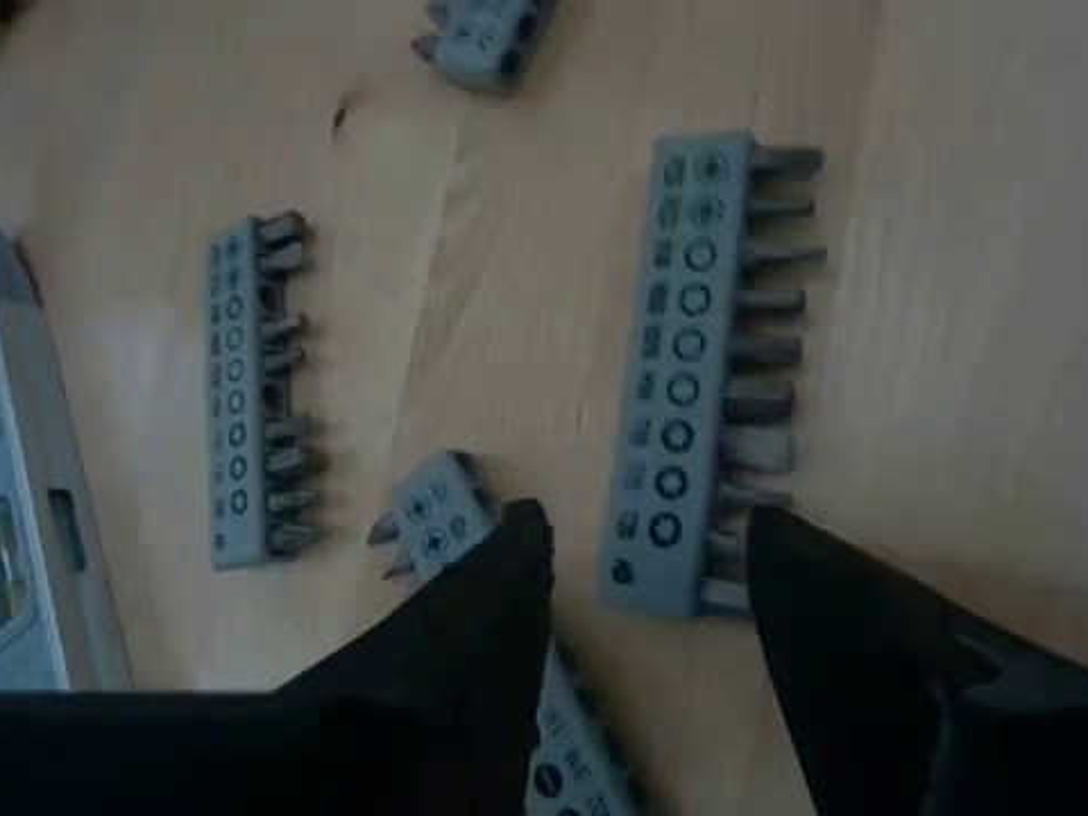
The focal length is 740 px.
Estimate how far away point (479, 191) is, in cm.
16.2
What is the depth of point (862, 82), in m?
0.129
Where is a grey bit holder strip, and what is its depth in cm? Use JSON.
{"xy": [701, 415], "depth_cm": 12.4}
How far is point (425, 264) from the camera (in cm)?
16.5
